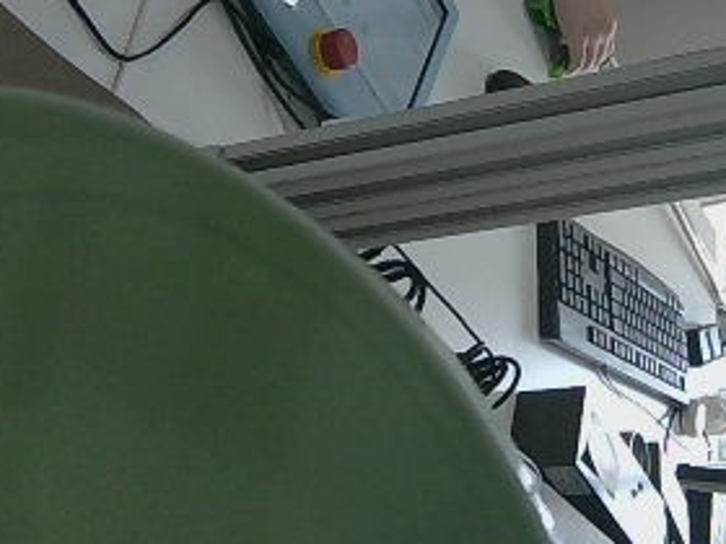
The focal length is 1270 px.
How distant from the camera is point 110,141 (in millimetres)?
190

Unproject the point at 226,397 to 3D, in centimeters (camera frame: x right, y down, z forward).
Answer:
(-1.9, 1.8, 19.2)

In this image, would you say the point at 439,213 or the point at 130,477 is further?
the point at 439,213

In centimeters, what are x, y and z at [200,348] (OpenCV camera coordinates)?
(-2.3, 1.1, 19.3)

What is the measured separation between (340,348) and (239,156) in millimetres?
398

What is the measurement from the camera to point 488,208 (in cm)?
53.8

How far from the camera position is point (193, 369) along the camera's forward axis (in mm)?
193

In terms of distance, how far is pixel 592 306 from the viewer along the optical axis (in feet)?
4.213

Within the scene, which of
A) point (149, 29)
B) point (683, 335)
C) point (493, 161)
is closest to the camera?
point (493, 161)

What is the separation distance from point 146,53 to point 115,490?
63.6 cm

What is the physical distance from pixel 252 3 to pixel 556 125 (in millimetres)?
439

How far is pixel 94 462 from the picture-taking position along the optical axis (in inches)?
7.84

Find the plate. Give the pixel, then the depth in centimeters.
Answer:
(84, 472), 20.0 centimeters

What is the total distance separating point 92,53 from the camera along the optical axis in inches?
30.00

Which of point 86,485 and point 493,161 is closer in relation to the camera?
point 86,485

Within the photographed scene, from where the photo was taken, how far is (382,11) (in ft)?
3.367

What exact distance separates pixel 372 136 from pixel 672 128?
0.443ft

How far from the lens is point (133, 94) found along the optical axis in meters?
0.785
